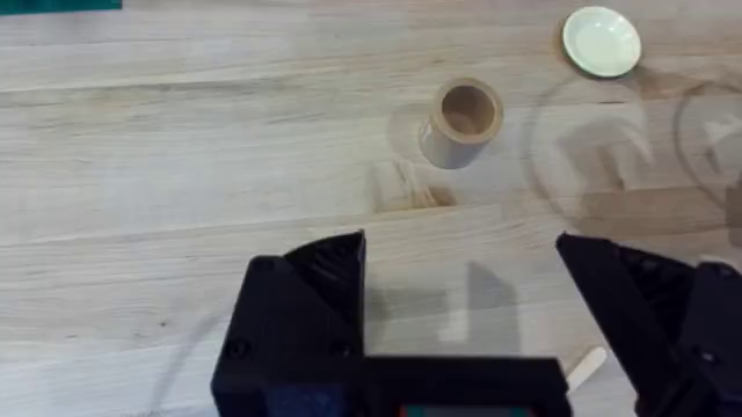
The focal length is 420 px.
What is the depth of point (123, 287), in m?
0.336
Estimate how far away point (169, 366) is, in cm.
32.5
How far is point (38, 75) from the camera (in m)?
0.374
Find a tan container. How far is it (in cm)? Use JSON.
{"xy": [465, 121], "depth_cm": 37.2}
